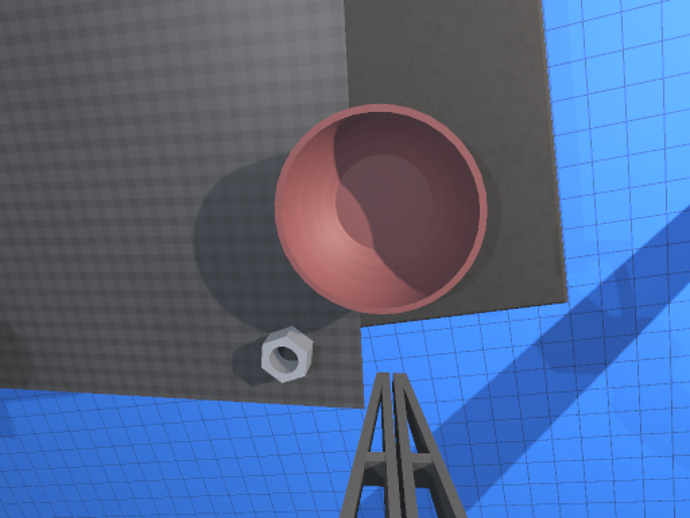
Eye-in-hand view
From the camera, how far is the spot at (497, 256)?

22.8 cm

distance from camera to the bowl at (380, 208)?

22.7 cm

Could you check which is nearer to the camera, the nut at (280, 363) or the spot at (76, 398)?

The nut at (280, 363)

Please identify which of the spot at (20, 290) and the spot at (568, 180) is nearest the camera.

The spot at (20, 290)

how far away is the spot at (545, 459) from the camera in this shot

96.6 cm

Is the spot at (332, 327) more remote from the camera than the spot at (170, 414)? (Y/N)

N

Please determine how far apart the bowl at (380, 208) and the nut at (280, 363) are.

10.8 cm

